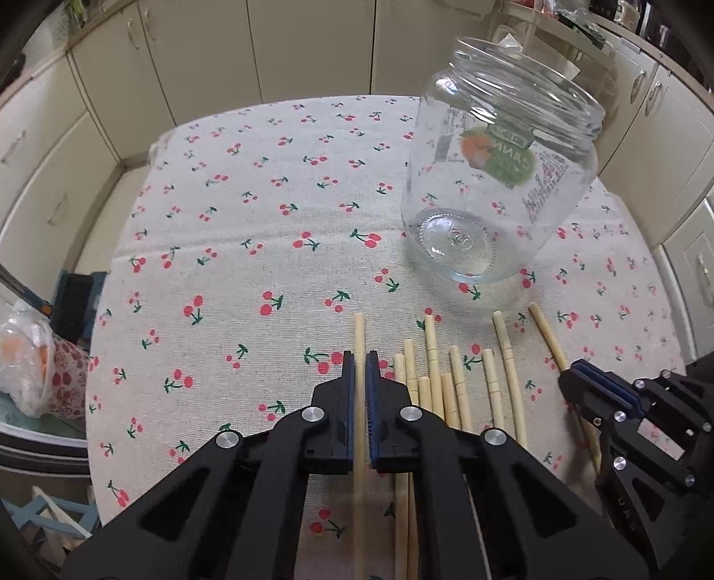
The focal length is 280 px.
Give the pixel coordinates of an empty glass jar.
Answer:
(496,178)

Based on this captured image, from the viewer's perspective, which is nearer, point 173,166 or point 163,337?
point 163,337

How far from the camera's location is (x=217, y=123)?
22.8 centimetres

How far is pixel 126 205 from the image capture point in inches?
30.05

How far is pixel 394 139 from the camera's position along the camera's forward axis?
0.711 ft

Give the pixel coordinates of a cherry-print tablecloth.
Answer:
[250, 213]

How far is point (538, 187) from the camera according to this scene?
0.082 meters

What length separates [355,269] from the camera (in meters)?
0.155

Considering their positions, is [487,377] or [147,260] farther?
[147,260]

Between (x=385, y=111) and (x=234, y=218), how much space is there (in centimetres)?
18.9

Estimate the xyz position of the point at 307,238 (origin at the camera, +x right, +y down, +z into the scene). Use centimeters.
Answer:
(-2.9, -3.2, 16.4)

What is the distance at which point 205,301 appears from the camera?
0.141m

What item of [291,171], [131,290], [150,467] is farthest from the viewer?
[291,171]

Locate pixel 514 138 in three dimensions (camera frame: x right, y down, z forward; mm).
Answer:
(51, -49, 68)

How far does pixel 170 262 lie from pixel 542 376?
240 mm

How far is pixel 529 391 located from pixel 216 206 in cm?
23.4

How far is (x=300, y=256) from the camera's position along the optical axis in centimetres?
15.7

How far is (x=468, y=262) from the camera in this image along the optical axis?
0.458 feet

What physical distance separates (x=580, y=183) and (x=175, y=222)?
24.2 cm
